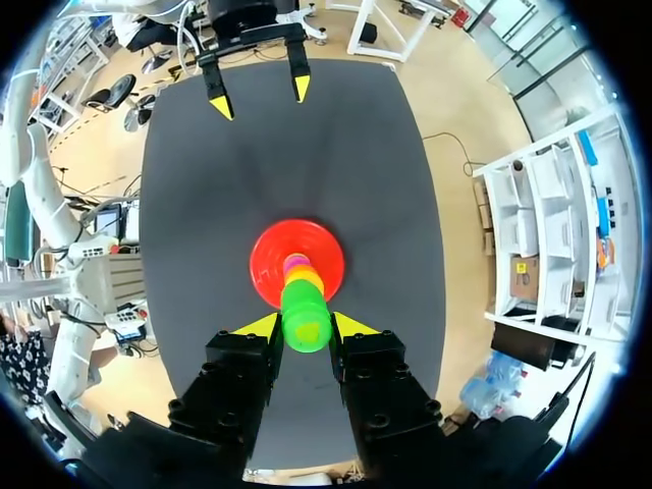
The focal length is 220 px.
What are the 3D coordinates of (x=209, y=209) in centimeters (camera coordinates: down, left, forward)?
(-5.7, 20.7, 39.1)

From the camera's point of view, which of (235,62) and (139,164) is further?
(235,62)

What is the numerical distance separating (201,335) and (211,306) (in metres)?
0.08

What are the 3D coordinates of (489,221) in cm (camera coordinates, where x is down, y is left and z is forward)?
(-11.6, -125.2, 115.2)

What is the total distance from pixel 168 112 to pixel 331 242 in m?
0.52

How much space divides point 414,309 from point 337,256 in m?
0.22

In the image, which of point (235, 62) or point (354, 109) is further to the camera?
point (235, 62)

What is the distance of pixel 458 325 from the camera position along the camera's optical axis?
116.7 centimetres

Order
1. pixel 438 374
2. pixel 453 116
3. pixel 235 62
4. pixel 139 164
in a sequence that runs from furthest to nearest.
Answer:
pixel 453 116 → pixel 235 62 → pixel 139 164 → pixel 438 374

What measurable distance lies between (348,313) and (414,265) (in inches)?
6.71

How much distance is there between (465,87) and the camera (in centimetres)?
130.5

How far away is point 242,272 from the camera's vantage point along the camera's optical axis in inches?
15.39

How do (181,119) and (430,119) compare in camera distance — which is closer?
(181,119)

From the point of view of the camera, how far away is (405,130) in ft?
1.43

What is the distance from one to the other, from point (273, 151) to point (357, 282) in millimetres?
311

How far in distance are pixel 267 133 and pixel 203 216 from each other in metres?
0.22

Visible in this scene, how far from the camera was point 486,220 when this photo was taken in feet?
3.82

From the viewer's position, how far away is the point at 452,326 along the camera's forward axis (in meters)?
1.16

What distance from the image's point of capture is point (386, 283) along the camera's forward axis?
413 millimetres

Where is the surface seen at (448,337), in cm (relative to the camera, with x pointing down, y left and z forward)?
(69.2, -93.6, 115.8)

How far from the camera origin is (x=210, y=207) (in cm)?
39.2

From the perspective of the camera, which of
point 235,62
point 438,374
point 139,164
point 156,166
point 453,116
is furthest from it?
point 453,116

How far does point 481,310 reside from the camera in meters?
1.19
